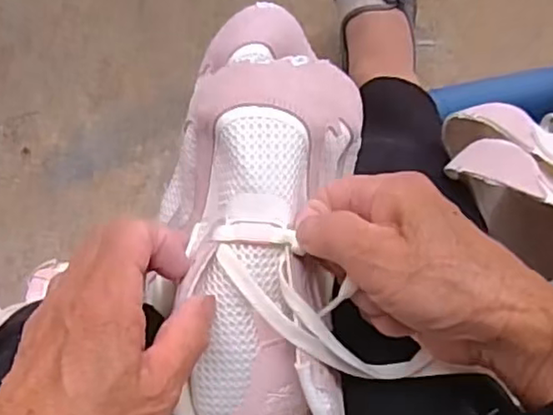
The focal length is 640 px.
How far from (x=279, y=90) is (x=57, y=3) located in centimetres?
57.8

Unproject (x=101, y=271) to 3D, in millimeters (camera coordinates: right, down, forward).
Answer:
(-72, 27, 261)

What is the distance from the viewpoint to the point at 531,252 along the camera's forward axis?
1.754ft

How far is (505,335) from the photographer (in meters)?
0.246

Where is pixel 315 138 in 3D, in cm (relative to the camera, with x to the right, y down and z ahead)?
(1.9, -3.3, 32.4)

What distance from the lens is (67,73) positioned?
77.2 centimetres

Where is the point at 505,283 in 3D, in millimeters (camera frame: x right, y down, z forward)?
(89, 30, 249)

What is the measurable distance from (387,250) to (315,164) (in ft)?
0.283

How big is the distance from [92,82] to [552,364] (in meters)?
0.651

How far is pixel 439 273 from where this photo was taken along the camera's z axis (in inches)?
9.93

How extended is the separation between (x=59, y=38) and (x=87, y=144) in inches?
5.35

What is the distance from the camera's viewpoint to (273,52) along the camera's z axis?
380mm

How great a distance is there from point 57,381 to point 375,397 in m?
0.166

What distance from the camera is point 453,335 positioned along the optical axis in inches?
10.18

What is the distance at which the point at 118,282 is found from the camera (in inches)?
10.25

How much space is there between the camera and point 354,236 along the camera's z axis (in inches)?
10.60

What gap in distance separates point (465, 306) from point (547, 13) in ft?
2.242

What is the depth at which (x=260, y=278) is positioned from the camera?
0.304 meters
